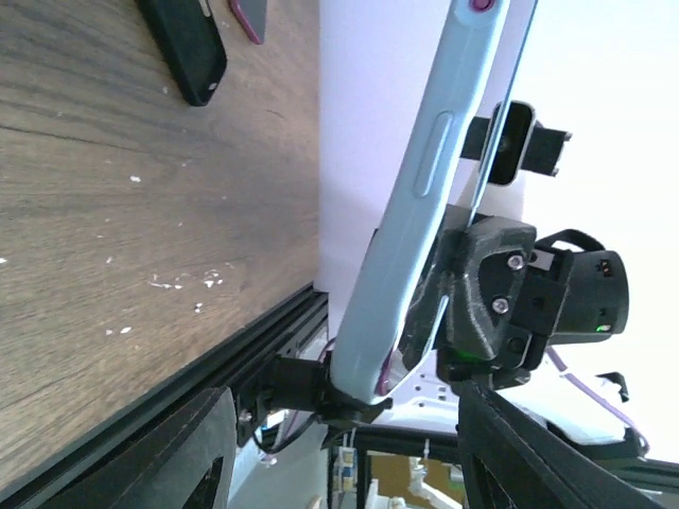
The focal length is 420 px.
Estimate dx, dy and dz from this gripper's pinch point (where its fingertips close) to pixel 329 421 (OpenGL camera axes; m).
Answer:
(-0.018, -0.160, -0.399)

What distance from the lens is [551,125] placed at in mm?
693

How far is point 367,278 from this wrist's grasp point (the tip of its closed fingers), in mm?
30

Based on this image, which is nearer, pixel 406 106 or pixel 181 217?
pixel 181 217

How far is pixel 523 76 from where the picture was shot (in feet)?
2.277

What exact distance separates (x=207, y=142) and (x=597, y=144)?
631mm

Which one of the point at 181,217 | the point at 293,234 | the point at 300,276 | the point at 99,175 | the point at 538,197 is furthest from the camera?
the point at 538,197

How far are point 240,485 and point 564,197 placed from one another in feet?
2.151

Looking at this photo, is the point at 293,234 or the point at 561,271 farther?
the point at 293,234

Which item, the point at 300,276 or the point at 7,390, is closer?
the point at 7,390

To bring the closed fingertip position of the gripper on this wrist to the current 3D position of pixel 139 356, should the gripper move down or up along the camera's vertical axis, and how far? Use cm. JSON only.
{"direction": "down", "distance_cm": 3.7}

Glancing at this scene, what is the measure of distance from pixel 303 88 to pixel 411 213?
0.607 metres

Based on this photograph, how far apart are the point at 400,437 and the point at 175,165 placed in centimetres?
70.2

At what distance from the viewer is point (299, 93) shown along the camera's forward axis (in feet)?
2.039

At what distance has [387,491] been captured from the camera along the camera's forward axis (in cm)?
135.5

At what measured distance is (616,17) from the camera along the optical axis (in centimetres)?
65.5

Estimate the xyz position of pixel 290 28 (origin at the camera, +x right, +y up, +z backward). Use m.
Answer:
(-0.074, 0.318, -0.571)

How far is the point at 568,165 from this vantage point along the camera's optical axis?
69.7 centimetres

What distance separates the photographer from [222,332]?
0.418m

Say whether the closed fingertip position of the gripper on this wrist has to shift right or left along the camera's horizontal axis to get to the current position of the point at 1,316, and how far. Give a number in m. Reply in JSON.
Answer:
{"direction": "left", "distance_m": 0.168}

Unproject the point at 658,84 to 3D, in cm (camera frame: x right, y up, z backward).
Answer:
(50.0, 27.6, -65.3)

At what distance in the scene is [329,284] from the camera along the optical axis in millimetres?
823

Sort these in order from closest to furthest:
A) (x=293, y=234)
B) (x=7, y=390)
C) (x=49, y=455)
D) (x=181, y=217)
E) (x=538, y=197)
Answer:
(x=7, y=390) → (x=49, y=455) → (x=181, y=217) → (x=293, y=234) → (x=538, y=197)

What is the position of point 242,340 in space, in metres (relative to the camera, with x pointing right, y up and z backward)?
(-0.114, -0.093, -0.467)

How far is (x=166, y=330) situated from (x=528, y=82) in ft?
2.231

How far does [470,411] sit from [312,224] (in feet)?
2.089

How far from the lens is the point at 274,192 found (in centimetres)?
54.2
